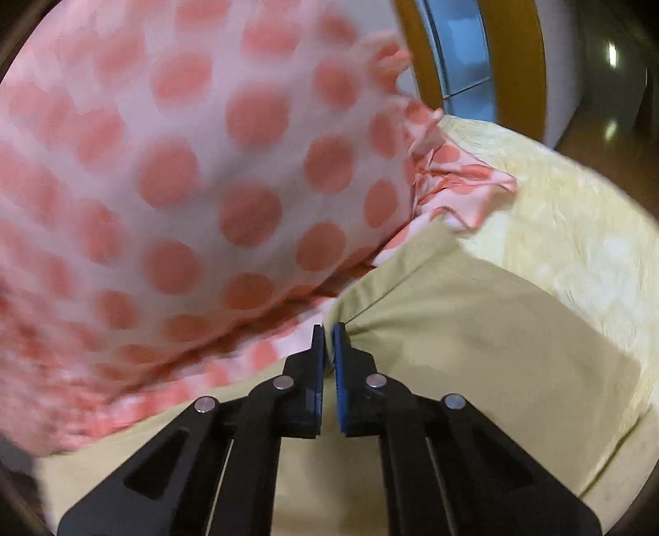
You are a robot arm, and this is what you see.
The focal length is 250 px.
What's the distance to the spot at pixel 125,258 from the camera position in centimetres? Answer in JSON.
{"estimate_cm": 8.3}
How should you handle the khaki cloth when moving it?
Pinch it firmly and pull slowly.
Checking: how far is the spot at pixel 522,159 from my camera right now in centimetres? Answer in JSON.
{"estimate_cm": 15.6}
From where this photo was taken, how far away is the point located at 473,330 in centimetres? Answer in JSON.
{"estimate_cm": 10.9}
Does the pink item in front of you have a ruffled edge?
Yes, it does.
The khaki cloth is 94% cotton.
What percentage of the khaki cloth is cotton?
94%
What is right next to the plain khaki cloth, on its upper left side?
The polka-dot pillow is next to the khaki cloth.
